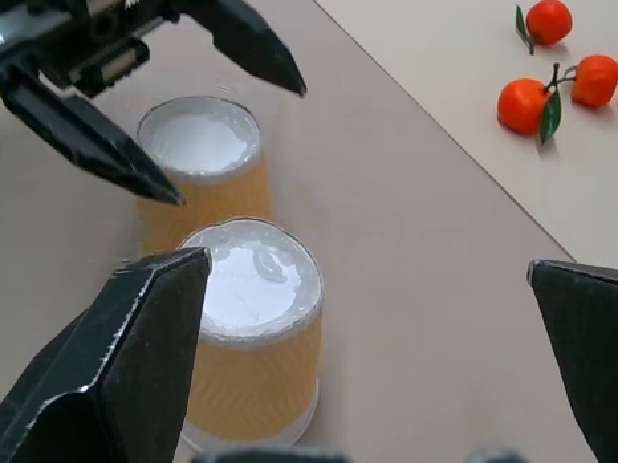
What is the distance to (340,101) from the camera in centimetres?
39.9

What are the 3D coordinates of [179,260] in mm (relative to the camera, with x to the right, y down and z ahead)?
(-21, 5, 89)

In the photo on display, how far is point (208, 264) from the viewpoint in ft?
0.362

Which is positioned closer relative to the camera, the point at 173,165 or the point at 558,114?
the point at 173,165

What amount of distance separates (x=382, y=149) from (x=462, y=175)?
0.190 ft

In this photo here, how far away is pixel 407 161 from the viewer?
14.28 inches

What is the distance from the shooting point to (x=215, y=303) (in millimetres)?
169

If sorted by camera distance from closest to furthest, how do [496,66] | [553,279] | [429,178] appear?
[553,279] → [429,178] → [496,66]

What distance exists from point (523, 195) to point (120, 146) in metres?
0.273

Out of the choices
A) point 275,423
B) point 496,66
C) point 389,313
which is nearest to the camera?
point 275,423

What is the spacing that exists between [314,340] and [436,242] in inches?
5.95

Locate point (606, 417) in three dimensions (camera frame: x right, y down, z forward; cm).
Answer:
(4.5, 2.8, 7.6)

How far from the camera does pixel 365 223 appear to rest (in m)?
0.319

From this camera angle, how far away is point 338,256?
29.9cm

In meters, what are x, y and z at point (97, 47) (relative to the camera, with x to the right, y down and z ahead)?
(-0.080, -0.070, 0.205)

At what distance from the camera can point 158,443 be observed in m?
0.074

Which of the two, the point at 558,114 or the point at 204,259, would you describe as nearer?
the point at 204,259

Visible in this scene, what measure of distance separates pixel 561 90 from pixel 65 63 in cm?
39.6

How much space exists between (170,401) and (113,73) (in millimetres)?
178

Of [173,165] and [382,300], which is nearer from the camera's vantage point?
[173,165]

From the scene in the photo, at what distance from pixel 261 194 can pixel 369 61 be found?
0.781 ft

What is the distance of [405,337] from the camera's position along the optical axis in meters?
0.268

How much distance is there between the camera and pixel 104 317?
0.068 meters
